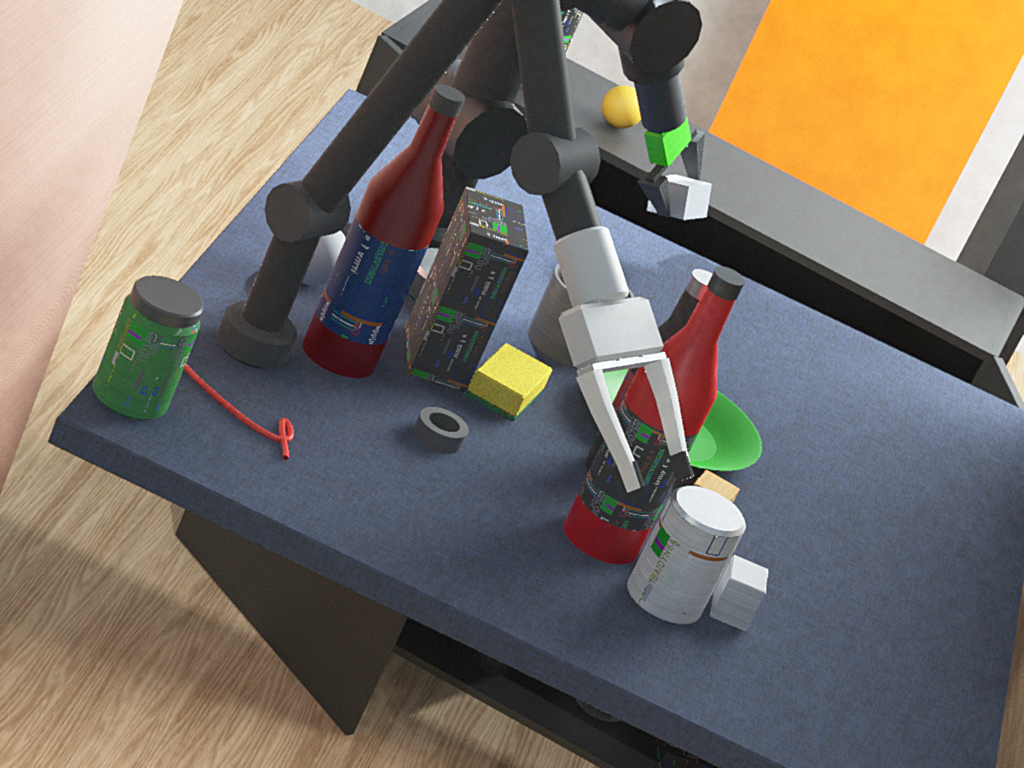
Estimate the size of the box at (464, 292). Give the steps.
Physical size ≈ 19.3 cm
Opposite edges: (427, 380), (505, 200)
Size in pixels = √((505 - 427)² + (380 - 200)²) = 196 px
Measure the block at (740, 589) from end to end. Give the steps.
Physical size ≈ 6.1 cm
Opposite edges: (724, 622), (753, 564)
Size in pixels = √((753 - 724)² + (622 - 564)²) = 65 px
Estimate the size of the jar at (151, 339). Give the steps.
Physical size ≈ 13.0 cm
Opposite edges: (122, 416), (174, 280)
Size in pixels = √((174 - 122)² + (416 - 280)²) = 146 px
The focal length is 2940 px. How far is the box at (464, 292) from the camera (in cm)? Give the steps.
Distance = focal length × physical size / size in pixels = 2940 × 19.3 / 196 = 289.5 cm
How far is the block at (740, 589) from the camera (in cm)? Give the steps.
Distance = focal length × physical size / size in pixels = 2940 × 6.1 / 65 = 275.9 cm
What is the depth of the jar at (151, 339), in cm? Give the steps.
Distance = focal length × physical size / size in pixels = 2940 × 13.0 / 146 = 261.8 cm
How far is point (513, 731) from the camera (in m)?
4.121
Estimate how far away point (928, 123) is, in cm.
567.1
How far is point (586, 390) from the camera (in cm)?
252.8
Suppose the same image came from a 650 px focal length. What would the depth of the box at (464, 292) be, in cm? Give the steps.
Distance = focal length × physical size / size in pixels = 650 × 19.3 / 196 = 64.0 cm
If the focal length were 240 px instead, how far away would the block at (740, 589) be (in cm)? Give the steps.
Distance = focal length × physical size / size in pixels = 240 × 6.1 / 65 = 22.5 cm
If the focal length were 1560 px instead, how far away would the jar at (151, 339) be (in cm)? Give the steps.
Distance = focal length × physical size / size in pixels = 1560 × 13.0 / 146 = 138.9 cm
